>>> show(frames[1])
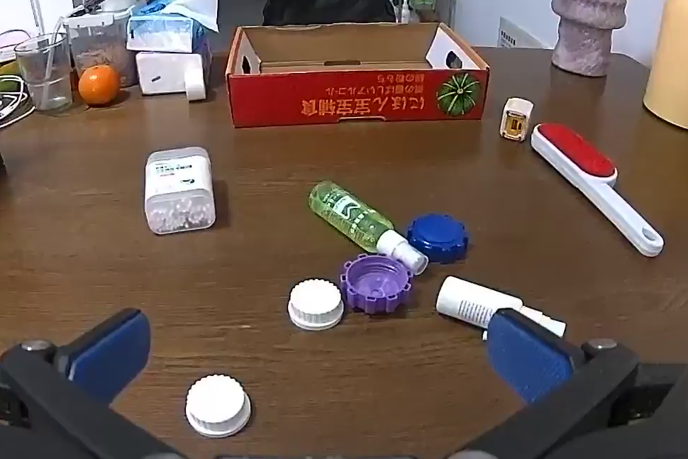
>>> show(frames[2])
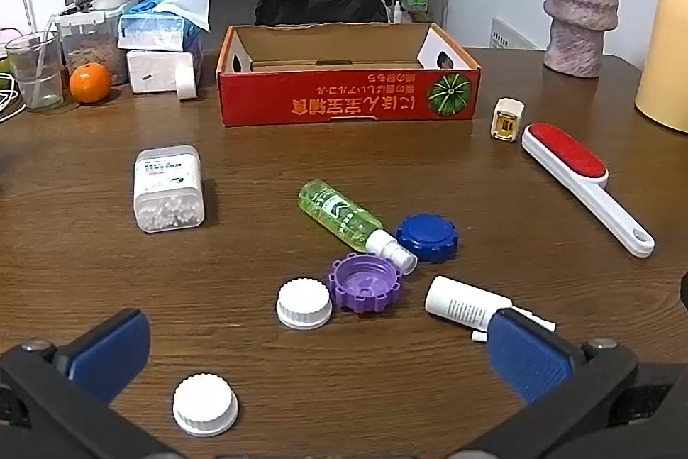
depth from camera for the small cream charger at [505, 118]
24.4 inches
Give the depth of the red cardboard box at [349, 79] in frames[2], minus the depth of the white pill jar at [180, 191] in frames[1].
6.6 inches
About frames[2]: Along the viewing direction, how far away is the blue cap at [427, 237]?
17.5 inches
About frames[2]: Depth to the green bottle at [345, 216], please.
17.8 inches
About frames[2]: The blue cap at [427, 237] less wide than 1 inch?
No
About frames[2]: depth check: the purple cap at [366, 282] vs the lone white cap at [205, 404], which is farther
The purple cap
